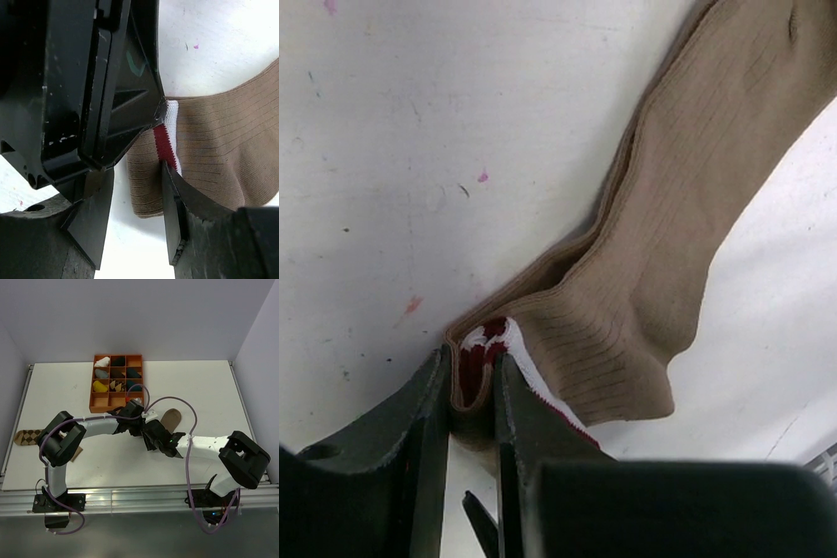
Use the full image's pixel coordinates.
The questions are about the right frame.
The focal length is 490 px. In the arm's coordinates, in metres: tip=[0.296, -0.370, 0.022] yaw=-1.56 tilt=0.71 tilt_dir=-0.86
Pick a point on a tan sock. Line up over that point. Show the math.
Tan sock: pixel (698, 188)
Spot straight below the gripper: (474, 362)
Error right in the image ~ 0.099 m
Error up in the image ~ 0.041 m
Image right, in the arm's axes = (cos(yaw), sin(yaw)) = (cos(-1.56), sin(-1.56)) = (0.011, -1.000)
Image up, in the arm's axes = (-sin(yaw), cos(yaw)) = (1.000, 0.011)
Move = error right * image right + error up * image up = 0.099 * (0.011, -1.000) + 0.041 * (1.000, 0.011) = (0.042, -0.099) m
New position = tip + move = (0.296, -0.370) + (0.042, -0.099) = (0.338, -0.469) m
Length of the move = sqrt(0.042**2 + (-0.099)**2) = 0.108 m
Lined up before the move (within 0.02 m)? 0.108 >= 0.02, so no
